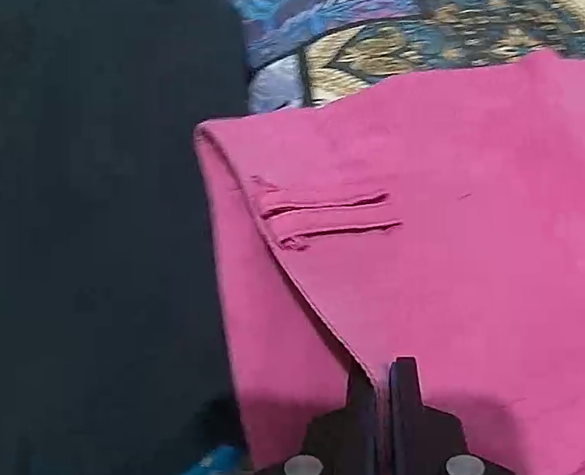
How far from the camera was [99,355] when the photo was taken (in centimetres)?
17.1

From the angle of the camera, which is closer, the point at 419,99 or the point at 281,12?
the point at 419,99

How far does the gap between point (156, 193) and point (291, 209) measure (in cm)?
6.2

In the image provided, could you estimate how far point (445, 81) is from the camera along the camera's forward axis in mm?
214

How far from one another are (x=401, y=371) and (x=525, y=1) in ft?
0.817

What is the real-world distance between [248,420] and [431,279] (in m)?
0.076

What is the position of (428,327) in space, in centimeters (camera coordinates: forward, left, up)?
(14.4, -4.2, -2.8)

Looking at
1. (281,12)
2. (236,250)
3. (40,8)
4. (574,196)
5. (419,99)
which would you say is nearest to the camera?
(236,250)

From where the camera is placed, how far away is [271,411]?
0.428ft

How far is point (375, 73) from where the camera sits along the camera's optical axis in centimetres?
21.8

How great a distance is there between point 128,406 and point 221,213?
7.8 cm

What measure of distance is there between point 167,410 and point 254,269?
0.189 ft

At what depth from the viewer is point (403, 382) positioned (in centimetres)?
11.0

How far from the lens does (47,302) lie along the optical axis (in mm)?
188

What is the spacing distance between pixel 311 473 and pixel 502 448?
6.9 centimetres

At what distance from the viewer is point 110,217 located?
19.5cm

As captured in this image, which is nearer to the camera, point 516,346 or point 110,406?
point 516,346

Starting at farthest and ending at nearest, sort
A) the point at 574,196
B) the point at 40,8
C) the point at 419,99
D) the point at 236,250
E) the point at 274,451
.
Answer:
the point at 40,8 > the point at 419,99 > the point at 574,196 > the point at 236,250 > the point at 274,451

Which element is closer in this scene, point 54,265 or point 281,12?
point 54,265

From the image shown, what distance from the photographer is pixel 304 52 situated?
0.246 m

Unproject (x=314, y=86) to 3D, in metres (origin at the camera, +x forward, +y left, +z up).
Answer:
(0.220, -0.009, 0.071)

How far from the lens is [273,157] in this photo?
0.181 metres

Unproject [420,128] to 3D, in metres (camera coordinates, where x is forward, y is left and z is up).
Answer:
(0.201, -0.055, 0.048)
